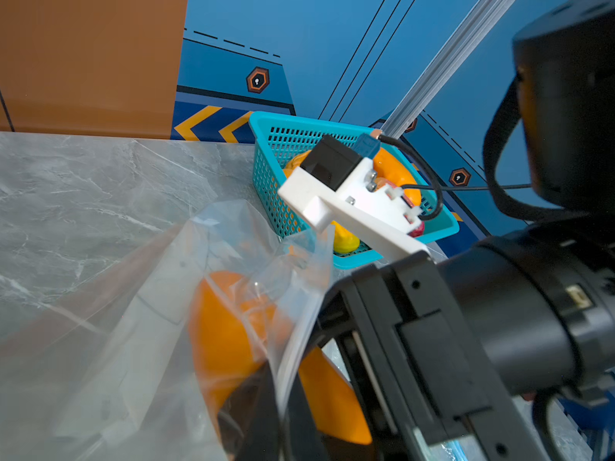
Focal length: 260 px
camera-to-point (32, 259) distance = 23.4 cm
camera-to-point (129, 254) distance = 28.3 cm
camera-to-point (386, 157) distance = 52.4 cm
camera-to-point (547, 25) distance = 8.7 cm
